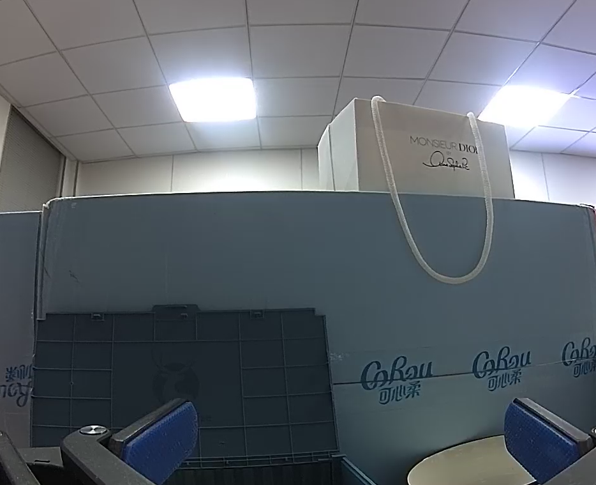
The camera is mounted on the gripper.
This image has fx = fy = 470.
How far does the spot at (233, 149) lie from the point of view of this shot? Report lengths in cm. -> 430.2 cm
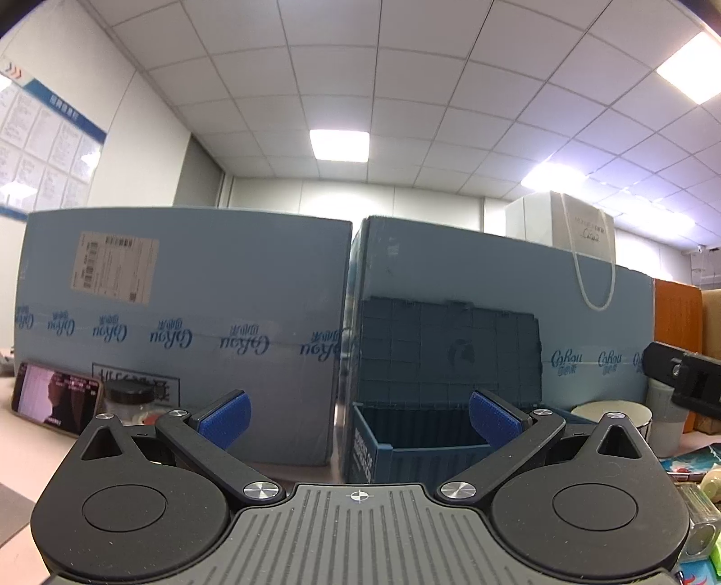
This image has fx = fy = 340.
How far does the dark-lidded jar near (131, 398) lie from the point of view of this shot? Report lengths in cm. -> 26.0 cm
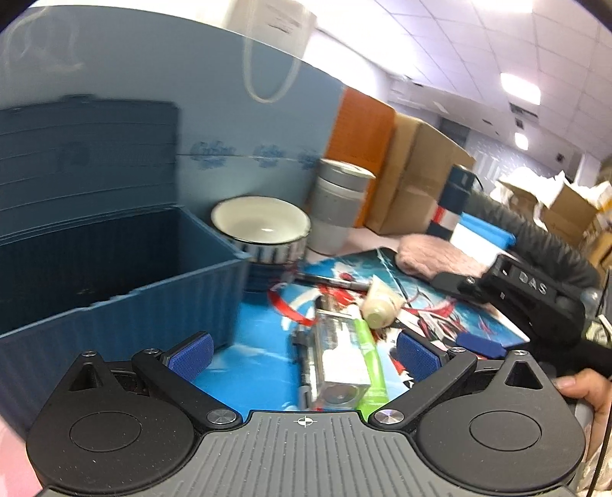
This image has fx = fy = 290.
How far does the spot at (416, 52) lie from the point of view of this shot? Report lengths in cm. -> 328.5 cm
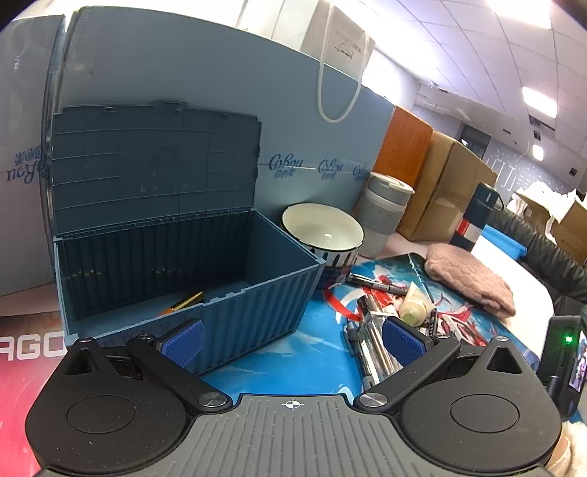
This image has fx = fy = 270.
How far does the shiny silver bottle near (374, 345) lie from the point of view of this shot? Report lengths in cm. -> 26.7 cm
